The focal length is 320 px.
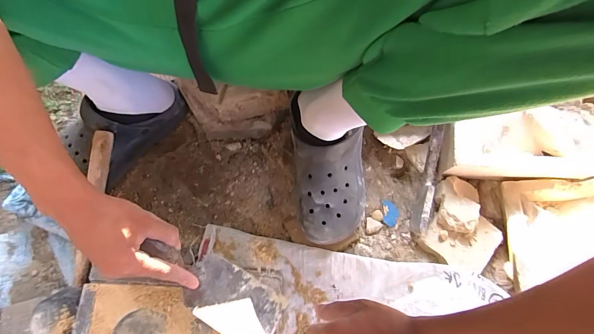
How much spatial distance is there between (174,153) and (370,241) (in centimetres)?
37.5

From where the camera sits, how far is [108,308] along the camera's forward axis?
1.302 feet

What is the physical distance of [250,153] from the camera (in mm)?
586

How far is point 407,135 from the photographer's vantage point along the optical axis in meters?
0.567

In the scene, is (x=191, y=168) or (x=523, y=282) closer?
(x=523, y=282)

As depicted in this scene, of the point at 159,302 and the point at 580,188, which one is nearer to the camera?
the point at 159,302

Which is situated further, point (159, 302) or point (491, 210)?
point (491, 210)

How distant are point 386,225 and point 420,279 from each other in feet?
0.315

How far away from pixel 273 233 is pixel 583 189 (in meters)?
0.488

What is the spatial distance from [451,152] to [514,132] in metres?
0.111

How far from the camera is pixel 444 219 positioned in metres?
0.518

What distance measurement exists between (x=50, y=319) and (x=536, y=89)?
55.3 cm

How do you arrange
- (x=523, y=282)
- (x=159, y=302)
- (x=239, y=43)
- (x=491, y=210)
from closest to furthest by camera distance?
(x=239, y=43)
(x=159, y=302)
(x=523, y=282)
(x=491, y=210)

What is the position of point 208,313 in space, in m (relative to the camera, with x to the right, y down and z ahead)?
(-0.103, 0.170, 0.378)

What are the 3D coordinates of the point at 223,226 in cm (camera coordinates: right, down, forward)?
(-12.5, 10.1, 55.3)

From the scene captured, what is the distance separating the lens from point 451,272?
49.5 cm

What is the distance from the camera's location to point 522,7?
14.4 centimetres

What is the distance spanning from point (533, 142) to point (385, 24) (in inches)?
17.33

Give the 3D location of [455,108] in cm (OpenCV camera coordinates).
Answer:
(12.0, -4.5, 24.6)

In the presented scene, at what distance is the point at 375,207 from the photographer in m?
0.557

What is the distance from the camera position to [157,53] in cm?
37.1

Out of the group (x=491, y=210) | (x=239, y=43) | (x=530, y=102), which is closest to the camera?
(x=530, y=102)

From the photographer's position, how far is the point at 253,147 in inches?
23.18
